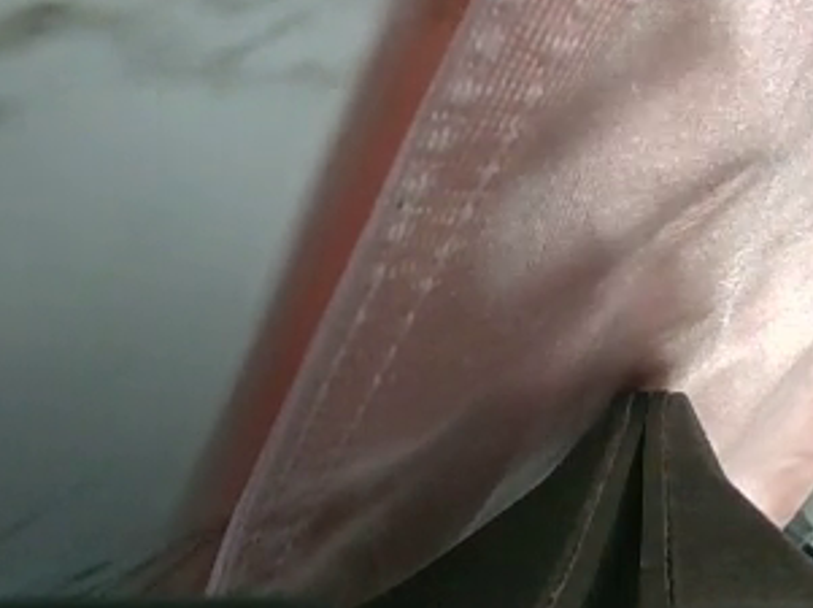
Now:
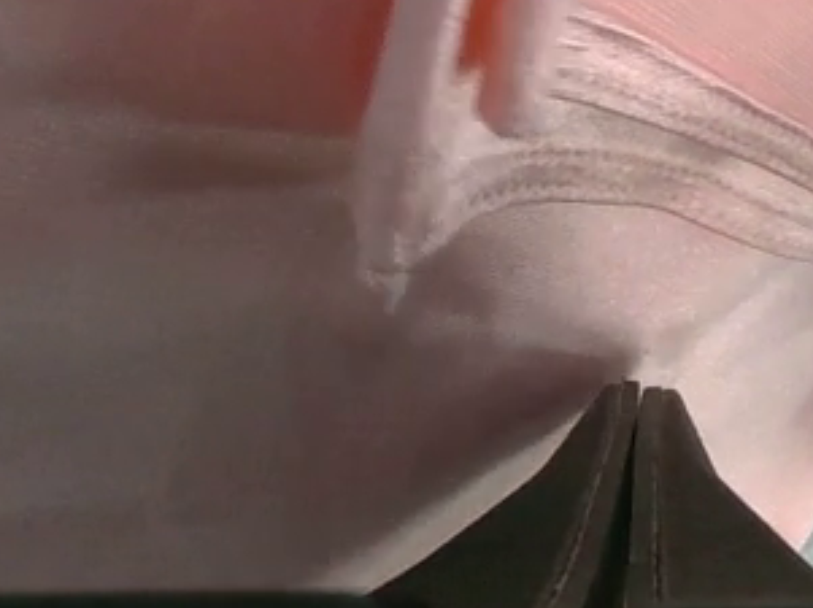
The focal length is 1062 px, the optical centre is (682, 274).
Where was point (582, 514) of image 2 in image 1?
on the gripper
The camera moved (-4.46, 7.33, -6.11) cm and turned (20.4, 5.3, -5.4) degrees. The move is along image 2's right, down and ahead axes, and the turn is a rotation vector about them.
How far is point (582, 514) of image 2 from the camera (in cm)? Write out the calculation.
Match in image 1: it moves with the camera, so can't triangulate
Depth ≈ 9.5 cm
